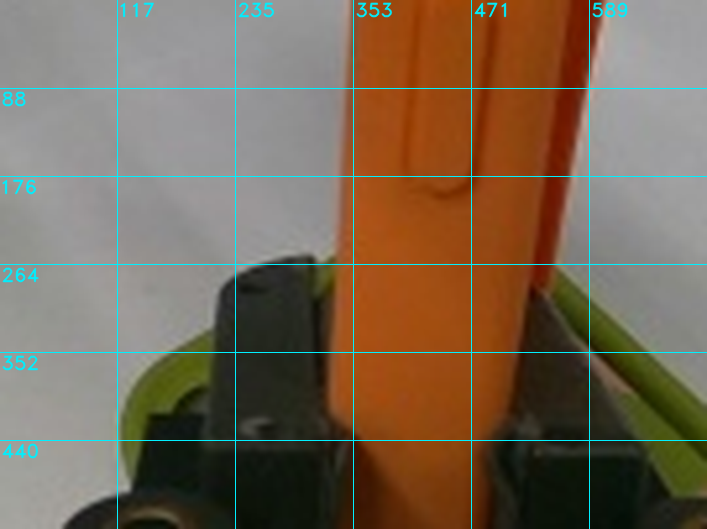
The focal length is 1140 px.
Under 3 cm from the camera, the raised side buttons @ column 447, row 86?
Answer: no
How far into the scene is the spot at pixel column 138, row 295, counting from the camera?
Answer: 20.4 cm
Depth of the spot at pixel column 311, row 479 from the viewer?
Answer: 7.3 cm
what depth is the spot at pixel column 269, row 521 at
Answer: 7.4 cm
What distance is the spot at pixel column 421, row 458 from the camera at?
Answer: 7.7 cm
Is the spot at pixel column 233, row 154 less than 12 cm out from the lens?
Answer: no
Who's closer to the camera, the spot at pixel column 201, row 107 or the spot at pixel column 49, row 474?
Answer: the spot at pixel column 49, row 474
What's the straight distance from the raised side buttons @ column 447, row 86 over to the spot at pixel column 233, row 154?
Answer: 15.8 cm
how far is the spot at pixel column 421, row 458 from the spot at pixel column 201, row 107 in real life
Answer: 16.5 cm
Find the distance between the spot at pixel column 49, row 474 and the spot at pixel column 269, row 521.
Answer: 11.9 cm
